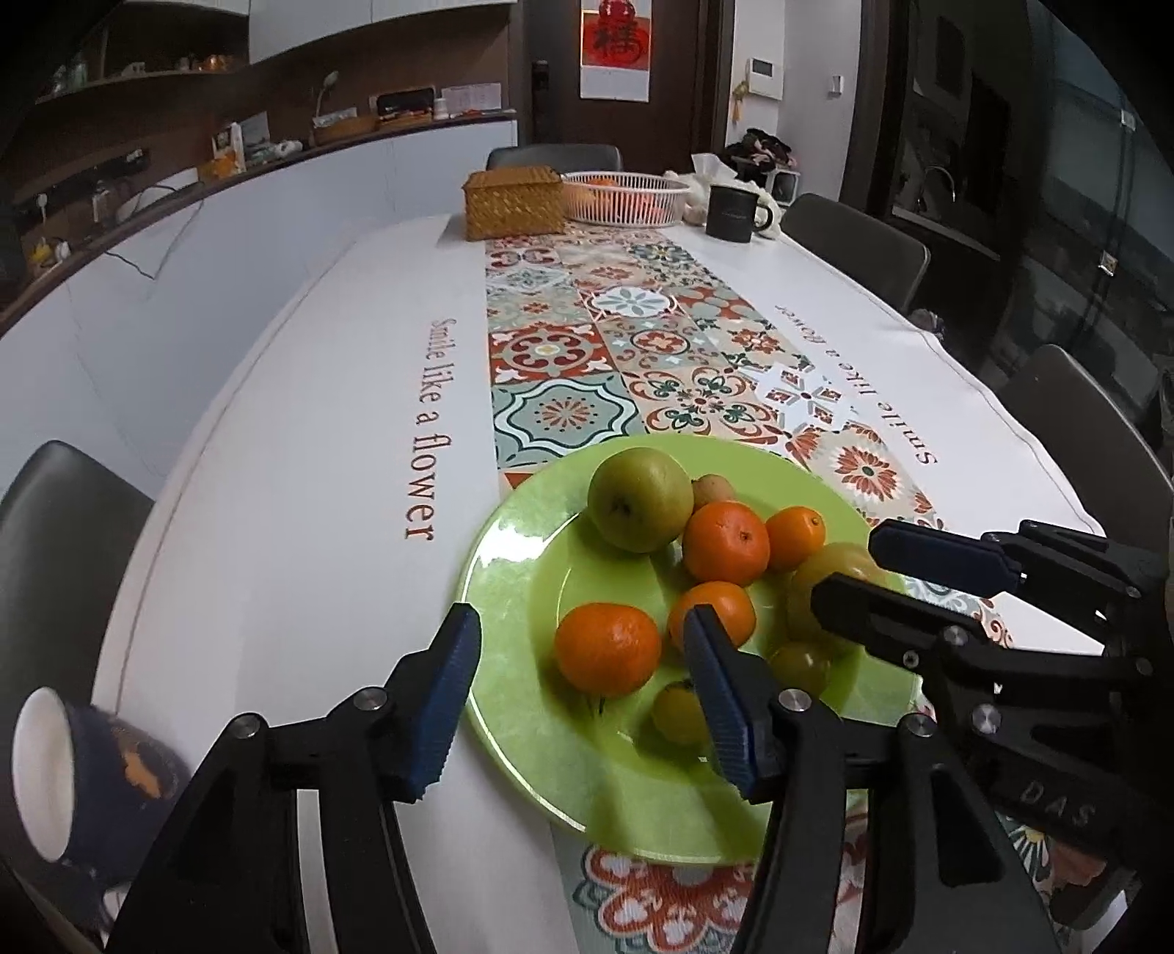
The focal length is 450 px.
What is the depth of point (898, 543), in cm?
12.8
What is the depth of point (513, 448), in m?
0.279
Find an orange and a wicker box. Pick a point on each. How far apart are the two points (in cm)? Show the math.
Orange: pixel (605, 643), depth: about 15.3 cm
Wicker box: pixel (519, 200), depth: about 57.8 cm
Difference across the image: about 51.8 cm
Depth difference = 57.8 - 15.3 = 42.5 cm
Distance = sqrt(difference across the image^2 + depth difference^2) = sqrt(51.8^2 + 42.5^2) = 67.0 cm
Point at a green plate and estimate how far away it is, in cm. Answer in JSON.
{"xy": [605, 773], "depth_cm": 14.3}
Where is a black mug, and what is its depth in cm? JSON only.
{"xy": [731, 220], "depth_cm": 62.6}
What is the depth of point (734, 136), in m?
1.505
